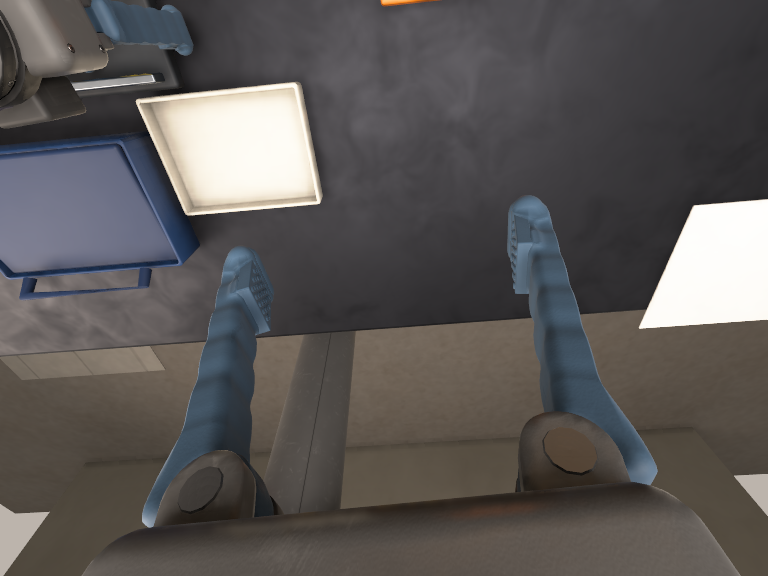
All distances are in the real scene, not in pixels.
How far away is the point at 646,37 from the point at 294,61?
337 millimetres

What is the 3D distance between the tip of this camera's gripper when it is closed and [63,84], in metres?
0.227

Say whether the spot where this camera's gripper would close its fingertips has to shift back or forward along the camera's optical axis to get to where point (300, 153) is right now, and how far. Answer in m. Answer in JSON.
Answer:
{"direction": "forward", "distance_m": 0.197}

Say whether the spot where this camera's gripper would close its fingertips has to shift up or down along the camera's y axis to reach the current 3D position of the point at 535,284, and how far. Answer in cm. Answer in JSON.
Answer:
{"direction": "down", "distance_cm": 2.0}

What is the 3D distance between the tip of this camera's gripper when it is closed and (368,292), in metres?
0.310

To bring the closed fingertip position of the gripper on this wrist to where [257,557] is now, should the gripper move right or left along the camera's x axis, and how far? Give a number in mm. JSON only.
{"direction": "left", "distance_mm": 19}

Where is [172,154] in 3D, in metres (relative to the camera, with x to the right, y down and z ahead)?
(-0.233, -0.147, 0.371)

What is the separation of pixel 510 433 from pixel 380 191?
86.51 inches

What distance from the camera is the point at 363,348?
1.718 metres

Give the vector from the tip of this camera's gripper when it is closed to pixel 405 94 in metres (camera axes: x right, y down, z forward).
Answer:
(0.023, -0.177, 0.169)

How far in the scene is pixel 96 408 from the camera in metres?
1.969

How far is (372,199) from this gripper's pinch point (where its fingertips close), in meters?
0.247

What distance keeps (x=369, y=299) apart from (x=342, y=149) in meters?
0.208

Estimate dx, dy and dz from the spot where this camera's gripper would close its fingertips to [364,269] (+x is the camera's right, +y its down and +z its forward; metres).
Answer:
(-0.026, -0.005, 0.286)

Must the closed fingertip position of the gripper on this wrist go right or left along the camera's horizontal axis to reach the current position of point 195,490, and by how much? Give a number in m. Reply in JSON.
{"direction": "left", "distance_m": 0.040}

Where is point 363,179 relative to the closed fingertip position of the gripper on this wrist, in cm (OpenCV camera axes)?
(-2.3, -10.6, 21.7)

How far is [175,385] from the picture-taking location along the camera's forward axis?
1862 mm

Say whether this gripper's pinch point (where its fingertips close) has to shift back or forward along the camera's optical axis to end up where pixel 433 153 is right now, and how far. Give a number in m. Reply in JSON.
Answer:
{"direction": "forward", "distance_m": 0.202}

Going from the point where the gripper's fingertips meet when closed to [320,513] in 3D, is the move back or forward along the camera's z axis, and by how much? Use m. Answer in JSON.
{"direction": "back", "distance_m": 0.119}

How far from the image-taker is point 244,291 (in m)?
0.142
